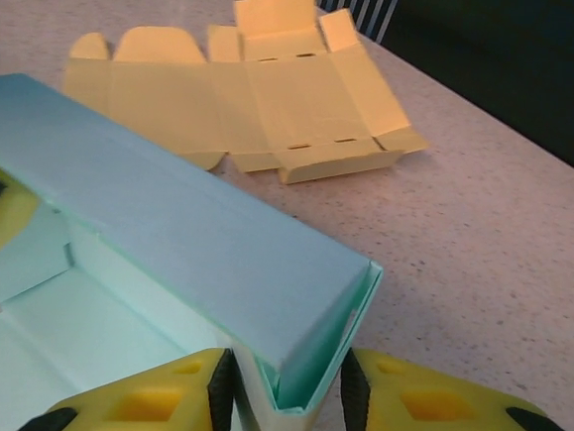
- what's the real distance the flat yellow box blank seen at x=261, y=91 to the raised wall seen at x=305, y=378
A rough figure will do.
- 369mm.
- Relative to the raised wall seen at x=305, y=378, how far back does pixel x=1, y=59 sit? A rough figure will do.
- 290mm.
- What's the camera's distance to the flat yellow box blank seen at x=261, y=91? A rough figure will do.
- 412mm.
